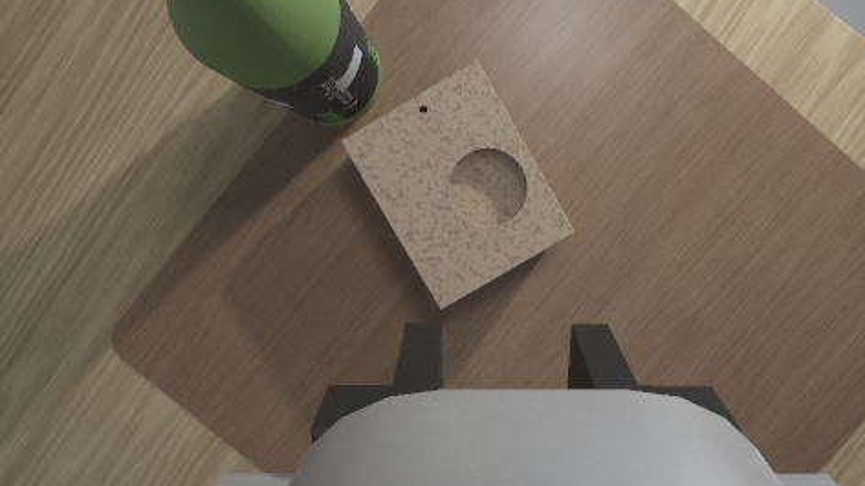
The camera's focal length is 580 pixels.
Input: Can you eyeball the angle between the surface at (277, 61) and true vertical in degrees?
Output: 25°
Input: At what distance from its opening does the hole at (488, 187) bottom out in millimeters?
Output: 11 millimetres
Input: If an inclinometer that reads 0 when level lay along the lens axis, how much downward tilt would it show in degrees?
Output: 85°
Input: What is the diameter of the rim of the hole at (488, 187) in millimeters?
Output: 46 millimetres
